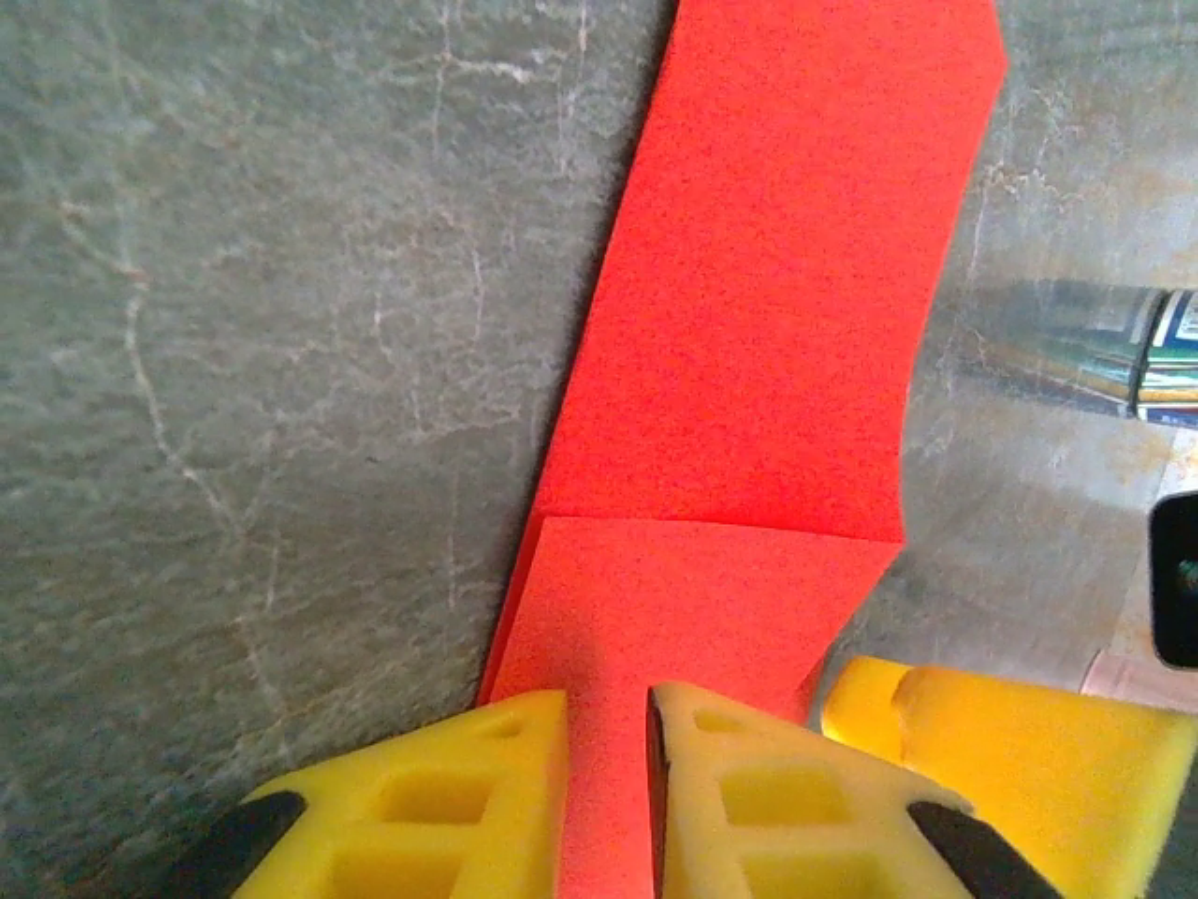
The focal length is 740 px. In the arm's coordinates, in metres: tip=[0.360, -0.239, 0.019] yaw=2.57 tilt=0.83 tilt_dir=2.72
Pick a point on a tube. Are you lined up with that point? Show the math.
Tube: pixel (1174, 356)
Spot straight below the gripper: (571, 706)
Offset right in the picture ≈ 0.376 m
Offset up in the picture ≈ -0.016 m (as if seen from straight overhead; perspective puts the point's pixel above the landing spot)
Picture right, in the arm's axes = (cos(yaw), sin(yaw)) = (cos(2.57), sin(2.57)) = (-0.841, 0.541)
Picture up, in the arm's axes = (-sin(yaw), cos(yaw)) = (-0.541, -0.841)
Move = offset right × picture right + offset up × picture up = 0.376 × (-0.841, 0.541) + (-0.016) × (-0.541, -0.841) = (-0.308, 0.217) m
Target = tip + move = (0.360, -0.239) + (-0.308, 0.217) = (0.052, -0.022) m
Length of the move = √((-0.308)² + 0.217²) = 0.377 m
Lined up (within 0.02 m)? 0.377 ≥ 0.02, so no
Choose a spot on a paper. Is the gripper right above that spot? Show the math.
Paper: pixel (768, 338)
Spot straight below the gripper: (571, 706)
Offset right in the picture ≈ 0.042 m
Offset up in the picture ≈ 0.042 m
Picture right, in the arm's axes = (cos(yaw), sin(yaw)) = (cos(2.57), sin(2.57)) = (-0.841, 0.541)
Picture up, in the arm's axes = (-sin(yaw), cos(yaw)) = (-0.541, -0.841)
Move = offset right × picture right + offset up × picture up = 0.042 × (-0.841, 0.541) + 0.042 × (-0.541, -0.841) = (-0.058, -0.013) m
Target = tip + move = (0.360, -0.239) + (-0.058, -0.013) = (0.302, -0.252) m
Length of the move = √((-0.058)² + (-0.013)²) = 0.059 m
Lined up (within 0.02 m)? 0.059 ≥ 0.02, so no
